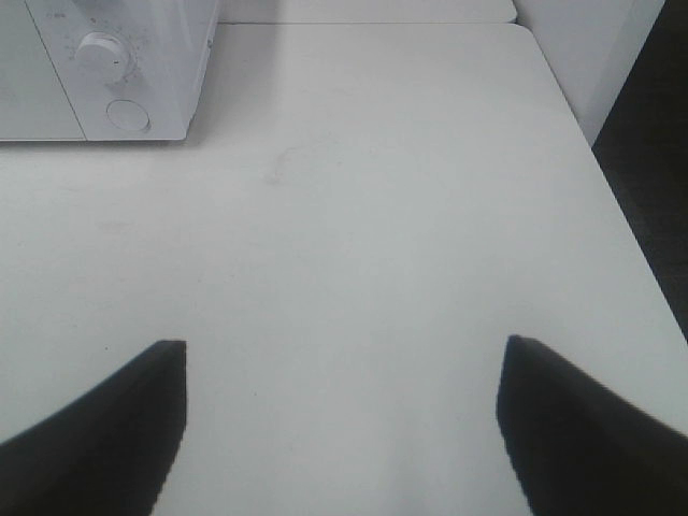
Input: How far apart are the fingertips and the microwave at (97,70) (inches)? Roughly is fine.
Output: 16
